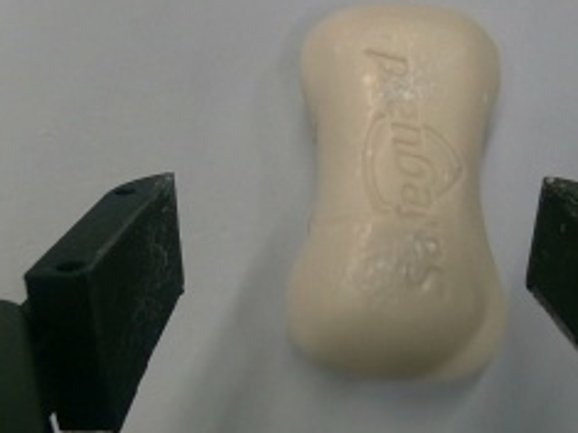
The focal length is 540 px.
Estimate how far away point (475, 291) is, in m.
0.119
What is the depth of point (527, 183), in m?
0.154
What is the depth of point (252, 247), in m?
0.151
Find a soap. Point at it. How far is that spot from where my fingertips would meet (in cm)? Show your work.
Where the fingertips would meet: pixel (346, 201), depth ≈ 10.8 cm
Soap: pixel (397, 303), depth ≈ 11.7 cm
Ahead = object depth - fingertip depth = 11.7 - 10.8 = 0.9 cm
Right of the fingertips ≈ 1.2 cm
Down from the fingertips ≈ 2.2 cm
Total distance = √(ahead² + right² + down²) = √(0.9² + 1.2² + 2.2²) = 2.7 cm
